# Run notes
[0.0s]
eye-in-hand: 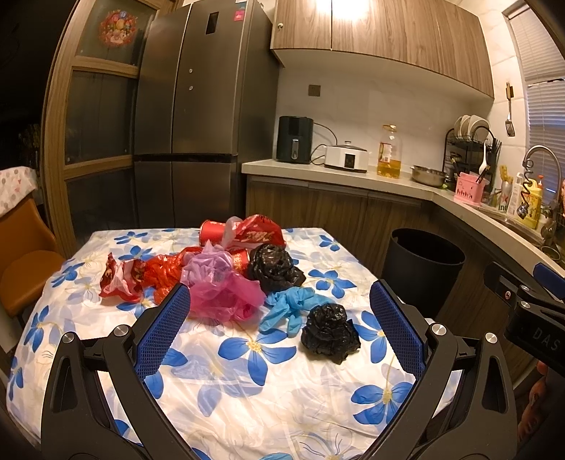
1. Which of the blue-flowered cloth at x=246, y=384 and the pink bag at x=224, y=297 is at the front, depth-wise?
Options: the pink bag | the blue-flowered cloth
the blue-flowered cloth
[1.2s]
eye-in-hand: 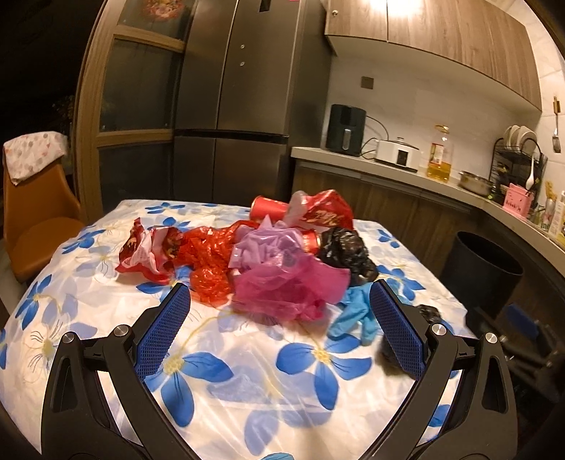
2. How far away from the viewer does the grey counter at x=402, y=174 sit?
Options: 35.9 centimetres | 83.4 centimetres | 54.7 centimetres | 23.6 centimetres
83.4 centimetres
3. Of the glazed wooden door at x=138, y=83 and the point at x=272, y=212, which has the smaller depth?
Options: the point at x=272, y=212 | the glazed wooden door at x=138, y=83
the point at x=272, y=212
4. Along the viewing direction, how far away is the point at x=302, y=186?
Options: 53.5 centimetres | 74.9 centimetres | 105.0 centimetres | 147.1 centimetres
105.0 centimetres
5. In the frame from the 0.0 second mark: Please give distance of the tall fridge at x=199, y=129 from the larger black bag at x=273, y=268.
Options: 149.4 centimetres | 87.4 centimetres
87.4 centimetres
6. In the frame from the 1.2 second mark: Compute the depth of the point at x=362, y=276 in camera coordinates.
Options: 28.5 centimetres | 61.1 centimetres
28.5 centimetres
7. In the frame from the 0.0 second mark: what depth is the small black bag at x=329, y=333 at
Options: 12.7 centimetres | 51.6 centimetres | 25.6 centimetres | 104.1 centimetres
25.6 centimetres
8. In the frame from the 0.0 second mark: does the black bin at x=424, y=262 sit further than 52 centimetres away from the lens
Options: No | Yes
No
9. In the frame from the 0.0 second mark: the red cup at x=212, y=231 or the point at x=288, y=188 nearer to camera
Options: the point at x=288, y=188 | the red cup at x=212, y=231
the red cup at x=212, y=231
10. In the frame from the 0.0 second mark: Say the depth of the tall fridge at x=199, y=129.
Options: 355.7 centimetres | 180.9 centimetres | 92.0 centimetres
92.0 centimetres
